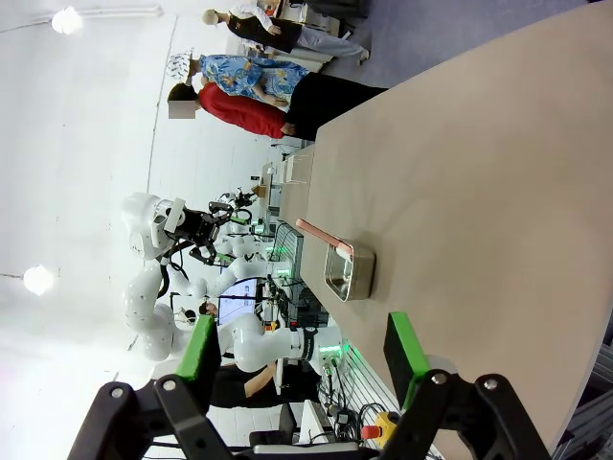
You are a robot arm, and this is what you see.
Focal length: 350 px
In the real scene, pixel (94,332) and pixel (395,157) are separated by 4644 millimetres, point to point.
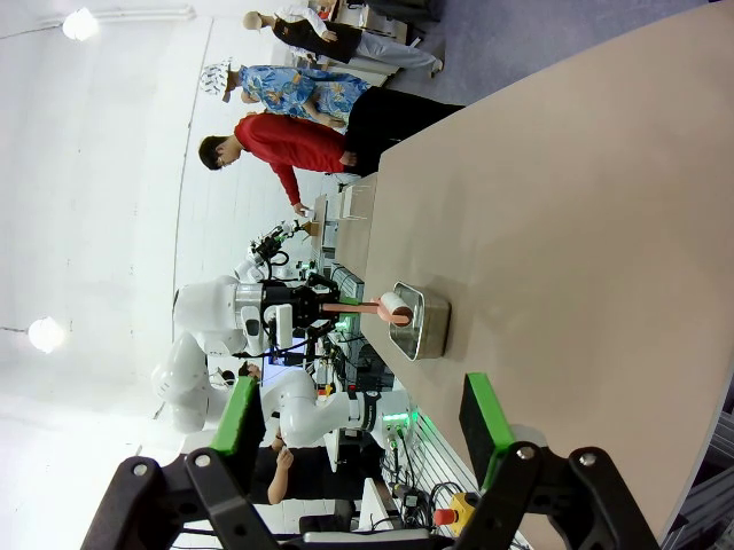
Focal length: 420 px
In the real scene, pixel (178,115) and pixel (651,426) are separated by 4527 millimetres, point to point.
